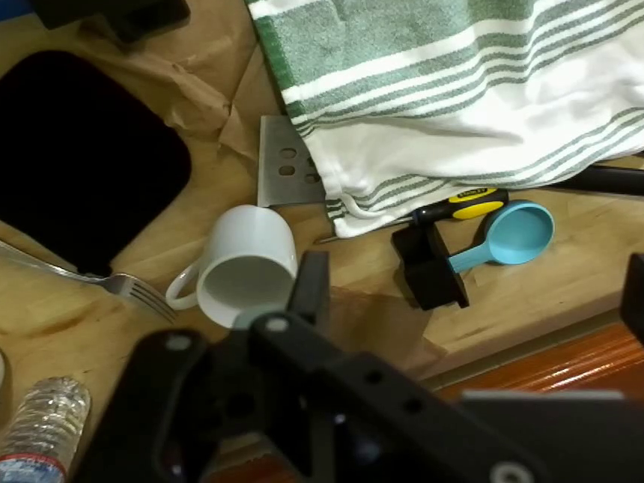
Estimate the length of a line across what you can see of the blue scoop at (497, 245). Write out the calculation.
Physical size ~ 11.0 cm
Endpoints: (456, 272), (549, 212)
Size in pixels = sqrt((549 - 456)**2 + (272 - 212)**2) = 111 px
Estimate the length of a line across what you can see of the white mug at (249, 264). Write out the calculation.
Physical size ~ 10.5 cm
Endpoints: (210, 318), (282, 219)
Size in pixels = sqrt((282 - 210)**2 + (318 - 219)**2) = 122 px
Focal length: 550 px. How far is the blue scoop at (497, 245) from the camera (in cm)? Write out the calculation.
Depth = focal length * physical size / size in pixels = 550 * 11.0 / 111 = 54.5 cm
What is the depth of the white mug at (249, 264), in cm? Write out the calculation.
Depth = focal length * physical size / size in pixels = 550 * 10.5 / 122 = 47.3 cm
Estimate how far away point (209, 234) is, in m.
0.488
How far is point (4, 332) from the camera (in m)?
0.551
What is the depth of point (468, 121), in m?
0.485
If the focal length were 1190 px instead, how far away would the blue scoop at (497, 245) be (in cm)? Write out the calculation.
Depth = focal length * physical size / size in pixels = 1190 * 11.0 / 111 = 117.9 cm
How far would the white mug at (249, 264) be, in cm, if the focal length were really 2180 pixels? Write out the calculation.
Depth = focal length * physical size / size in pixels = 2180 * 10.5 / 122 = 187.6 cm
